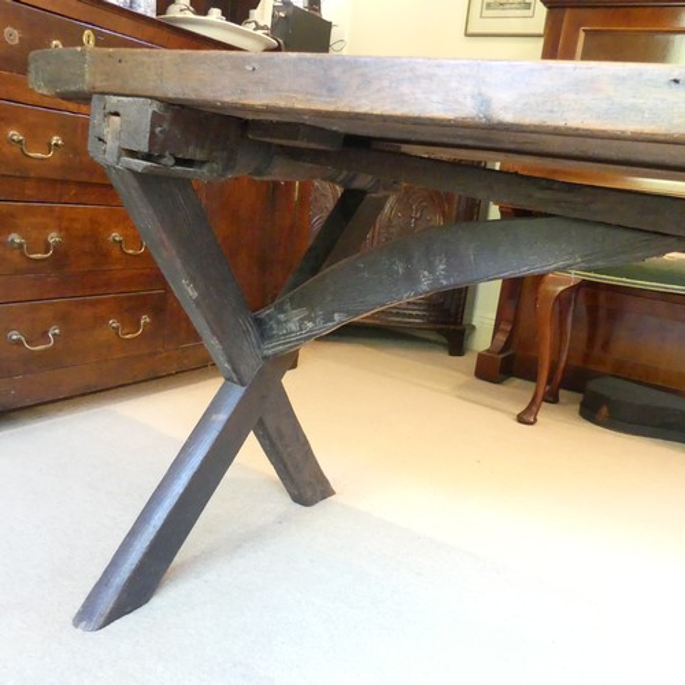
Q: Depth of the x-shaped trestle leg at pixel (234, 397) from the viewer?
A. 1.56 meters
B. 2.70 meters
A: A
